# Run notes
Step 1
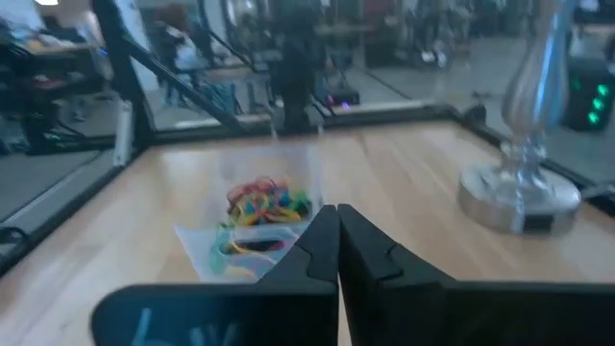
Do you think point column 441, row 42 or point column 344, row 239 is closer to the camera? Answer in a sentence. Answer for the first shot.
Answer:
Of point column 441, row 42 and point column 344, row 239, the lower depth value goes to point column 344, row 239.
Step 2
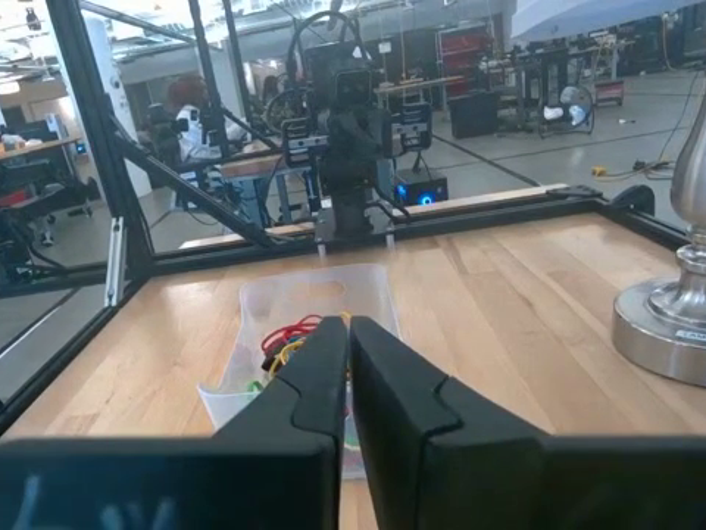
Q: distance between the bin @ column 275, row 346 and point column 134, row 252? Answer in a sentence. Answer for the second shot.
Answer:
A string stretched from the bin @ column 275, row 346 to point column 134, row 252 would measure 43.8cm.
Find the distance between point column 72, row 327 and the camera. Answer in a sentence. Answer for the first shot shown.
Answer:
The z-distance from the camera to point column 72, row 327 is 28.5cm.
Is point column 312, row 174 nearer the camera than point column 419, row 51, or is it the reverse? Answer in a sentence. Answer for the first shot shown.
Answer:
From the camera's viewpoint, the closer of point column 312, row 174 and point column 419, row 51 is point column 312, row 174.
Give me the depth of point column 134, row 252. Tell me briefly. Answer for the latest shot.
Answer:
The depth of point column 134, row 252 is 75.1cm.
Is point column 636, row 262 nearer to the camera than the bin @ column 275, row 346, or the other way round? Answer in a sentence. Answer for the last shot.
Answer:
Between the bin @ column 275, row 346 and point column 636, row 262, the one more in the foreground is the bin @ column 275, row 346.
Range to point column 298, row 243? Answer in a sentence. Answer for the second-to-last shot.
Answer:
The distance between the lens and point column 298, row 243 is 7.6cm.
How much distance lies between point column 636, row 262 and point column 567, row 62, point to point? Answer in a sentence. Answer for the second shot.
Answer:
Taking depth into account, point column 636, row 262 and point column 567, row 62 are 416.9cm apart.
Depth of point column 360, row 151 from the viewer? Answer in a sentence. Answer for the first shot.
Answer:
Seen from the camera, point column 360, row 151 lies at a depth of 60.3cm.
